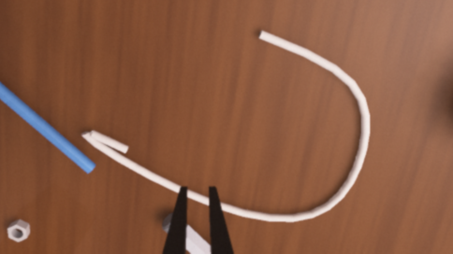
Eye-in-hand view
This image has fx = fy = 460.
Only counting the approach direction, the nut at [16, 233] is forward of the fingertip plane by 7.1 cm.
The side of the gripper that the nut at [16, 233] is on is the left.
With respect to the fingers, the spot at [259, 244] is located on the right.
